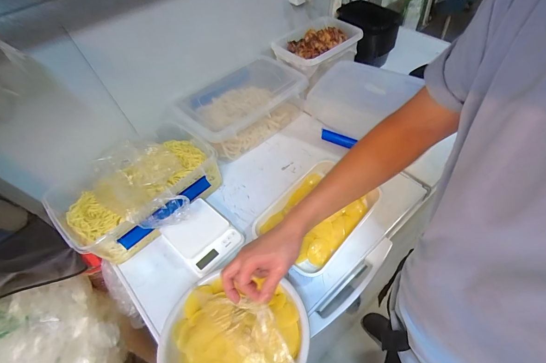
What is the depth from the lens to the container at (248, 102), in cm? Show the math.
Edge pixels: (195, 134), (302, 73)
Actual span across the view ~ 37.2 cm
Apparent span = sqrt((302 - 195)**2 + (134 - 73)**2) = 123 px
Focal length ~ 280 px
Depth = focal length * actual span / apparent span = 280 * 37.2 / 123 = 84.7 cm
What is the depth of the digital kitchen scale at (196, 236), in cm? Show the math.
Edge pixels: (189, 205), (231, 252)
Actual span across the view ~ 14.9 cm
Apparent span = sqrt((231 - 189)**2 + (252 - 205)**2) = 63 px
Depth = focal length * actual span / apparent span = 280 * 14.9 / 63 = 66.2 cm
